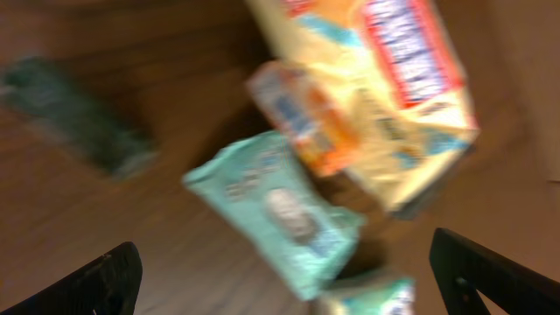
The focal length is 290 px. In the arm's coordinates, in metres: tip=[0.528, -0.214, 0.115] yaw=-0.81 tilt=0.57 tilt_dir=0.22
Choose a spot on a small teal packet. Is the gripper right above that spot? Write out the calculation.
Small teal packet: at (251, 183)
Spot straight below the gripper: (230, 214)
Gap right in the image ≈ 0.012 m
Gap up in the image ≈ 0.022 m
Image right, in the arm's axes = (cos(yaw), sin(yaw)) = (cos(-0.81), sin(-0.81)) = (0.689, -0.724)
Image up, in the arm's axes = (-sin(yaw), cos(yaw)) = (0.724, 0.689)
Move = gap right · image right + gap up · image up = 0.012 · (0.689, -0.724) + 0.022 · (0.724, 0.689) = (0.024, 0.006) m
Target = tip + move = (0.528, -0.214) + (0.024, 0.006) = (0.552, -0.208) m
Length of the move = √(0.024² + 0.006²) = 0.025 m
Lined up (within 0.02 m)? 0.025 ≥ 0.02, so no
